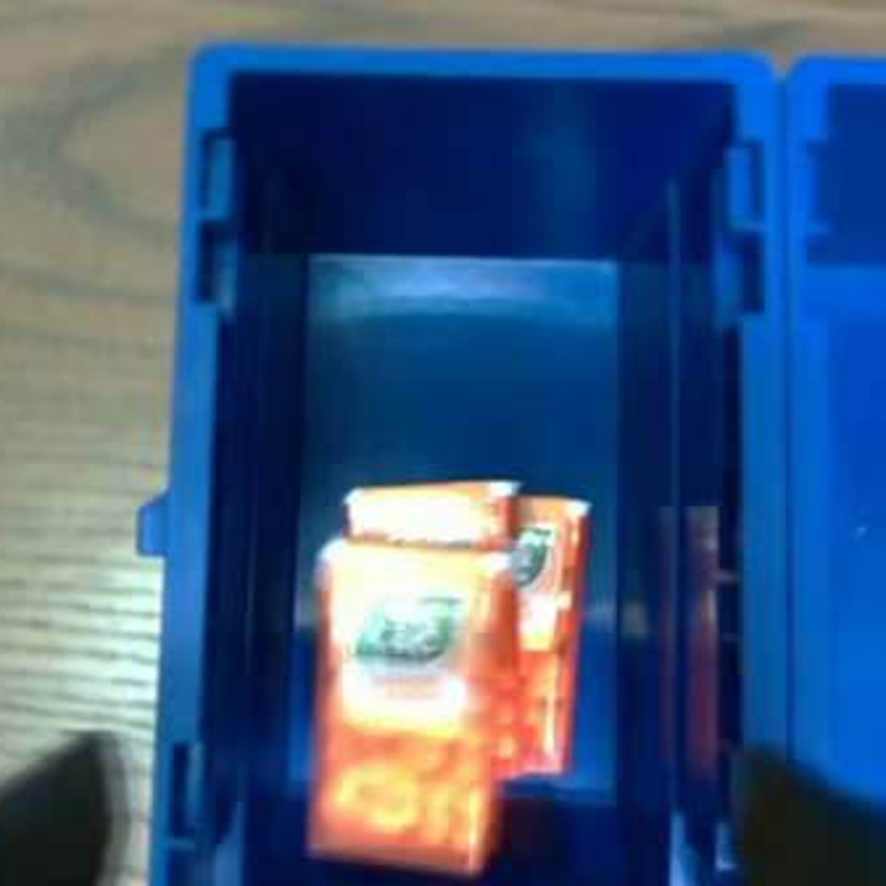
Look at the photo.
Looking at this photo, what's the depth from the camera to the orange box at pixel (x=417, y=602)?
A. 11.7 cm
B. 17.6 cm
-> B.
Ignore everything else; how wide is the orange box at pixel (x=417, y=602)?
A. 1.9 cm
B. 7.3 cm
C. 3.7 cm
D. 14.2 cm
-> C.
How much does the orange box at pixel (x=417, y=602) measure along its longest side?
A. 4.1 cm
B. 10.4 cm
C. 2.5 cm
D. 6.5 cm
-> D.
